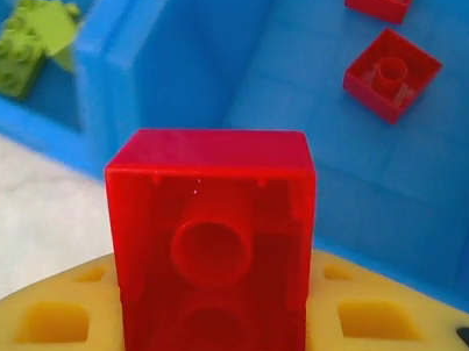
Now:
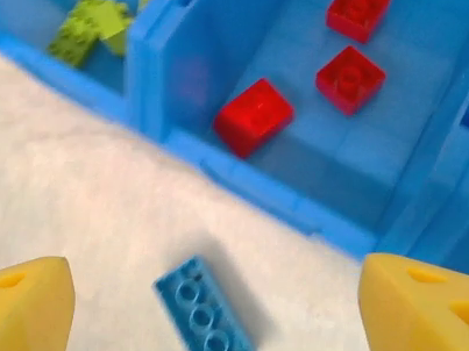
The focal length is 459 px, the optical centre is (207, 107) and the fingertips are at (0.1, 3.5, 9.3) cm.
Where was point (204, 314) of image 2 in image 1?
out of view
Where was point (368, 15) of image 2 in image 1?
out of view
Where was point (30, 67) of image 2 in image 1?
out of view
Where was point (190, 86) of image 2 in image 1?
[174, 107]
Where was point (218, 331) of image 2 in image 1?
out of view
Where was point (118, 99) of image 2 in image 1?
[75, 136]
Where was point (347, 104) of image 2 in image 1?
[390, 107]
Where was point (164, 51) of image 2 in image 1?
[136, 63]
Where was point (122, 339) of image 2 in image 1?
out of view
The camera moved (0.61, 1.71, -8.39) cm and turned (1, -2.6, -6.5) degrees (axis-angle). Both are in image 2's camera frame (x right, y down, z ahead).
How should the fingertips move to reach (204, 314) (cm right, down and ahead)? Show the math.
Same point in image 1: out of view, so can't triangulate
Depth ≈ 26.1 cm
Right of the camera = (x - centre x) * depth / focal length = (204 - 207) * 26.1 / 459 = -0.2 cm
Down from the camera = (y - centre y) * depth / focal length = (314 - 107) * 26.1 / 459 = 11.8 cm
Offset = (right, down, depth) - fingertips = (-0.2, 11.8, 26.1) - (0.1, 3.5, 9.3) = (-0.3, 8.3, 16.8) cm
Would the fingertips close on that exact spot? no
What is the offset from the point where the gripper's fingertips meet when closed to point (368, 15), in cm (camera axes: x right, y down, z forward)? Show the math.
Same point in image 1: out of view, so can't triangulate
Depth ≈ 31.0 cm
Right of the camera = (x - centre x) * depth / focal length = (368 - 207) * 31.0 / 459 = 10.9 cm
Down from the camera = (y - centre y) * depth / focal length = (15 - 107) * 31.0 / 459 = -6.2 cm
Offset = (right, down, depth) - fingertips = (10.9, -6.2, 31.0) - (0.1, 3.5, 9.3) = (10.8, -9.7, 21.7) cm
Would the fingertips close on that exact spot? no
